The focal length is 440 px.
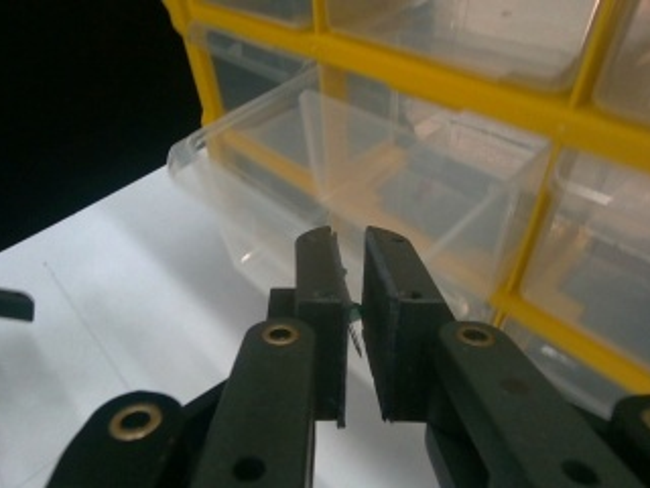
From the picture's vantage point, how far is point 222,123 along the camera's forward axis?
7.74 inches

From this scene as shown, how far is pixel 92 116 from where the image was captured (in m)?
1.084

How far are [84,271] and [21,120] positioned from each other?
2.651 ft

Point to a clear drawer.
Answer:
(366, 161)

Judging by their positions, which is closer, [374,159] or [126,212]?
[374,159]

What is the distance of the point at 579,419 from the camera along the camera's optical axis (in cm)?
5.5

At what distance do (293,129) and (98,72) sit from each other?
3.425 feet

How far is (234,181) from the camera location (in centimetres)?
15.9

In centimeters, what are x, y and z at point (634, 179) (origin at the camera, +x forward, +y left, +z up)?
(15.1, -10.4, 2.1)

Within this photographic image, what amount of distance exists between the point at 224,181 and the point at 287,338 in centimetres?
10.3

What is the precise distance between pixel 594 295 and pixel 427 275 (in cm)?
13.7

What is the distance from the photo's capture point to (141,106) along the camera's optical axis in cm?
115.0

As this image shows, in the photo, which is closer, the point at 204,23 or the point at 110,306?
the point at 204,23

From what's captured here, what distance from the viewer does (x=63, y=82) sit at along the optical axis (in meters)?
1.012

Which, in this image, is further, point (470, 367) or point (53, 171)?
point (53, 171)

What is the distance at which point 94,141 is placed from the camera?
1.116m

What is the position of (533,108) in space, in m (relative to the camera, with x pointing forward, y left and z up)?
(0.153, -0.071, 0.046)

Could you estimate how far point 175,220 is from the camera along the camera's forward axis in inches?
18.10
